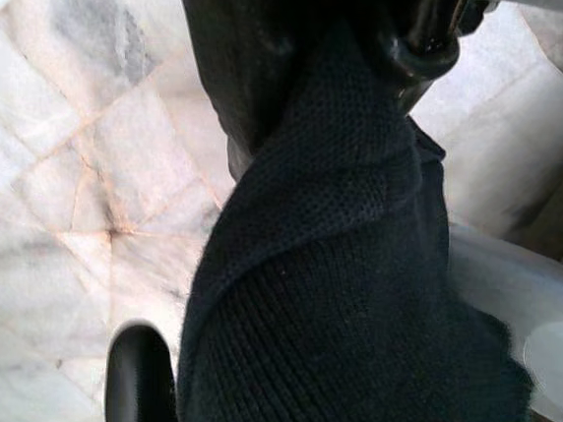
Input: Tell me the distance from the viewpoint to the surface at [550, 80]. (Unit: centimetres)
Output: ~80.2 cm
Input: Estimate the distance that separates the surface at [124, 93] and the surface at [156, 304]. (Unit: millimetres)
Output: ~501 mm
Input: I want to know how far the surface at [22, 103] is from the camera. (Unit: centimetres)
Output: ~78.2 cm
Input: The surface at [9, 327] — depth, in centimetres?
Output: ~98.3 cm
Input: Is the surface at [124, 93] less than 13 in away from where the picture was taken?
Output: No
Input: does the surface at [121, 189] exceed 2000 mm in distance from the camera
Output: No
